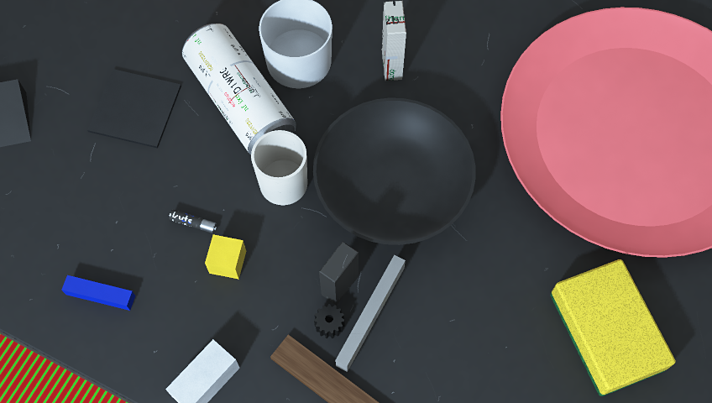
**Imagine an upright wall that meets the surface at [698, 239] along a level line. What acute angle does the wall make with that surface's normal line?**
About 27°.

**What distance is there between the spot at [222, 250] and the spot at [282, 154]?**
About 4.4 in.

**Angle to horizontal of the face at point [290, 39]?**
About 0°.

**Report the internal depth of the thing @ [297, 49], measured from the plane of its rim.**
About 2.0 in.

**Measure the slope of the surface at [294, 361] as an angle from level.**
About 0°.

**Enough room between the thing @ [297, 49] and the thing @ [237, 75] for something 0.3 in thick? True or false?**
True.

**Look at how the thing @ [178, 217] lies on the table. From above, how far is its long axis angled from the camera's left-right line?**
About 18°.

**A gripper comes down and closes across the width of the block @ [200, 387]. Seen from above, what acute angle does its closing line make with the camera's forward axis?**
About 49°.

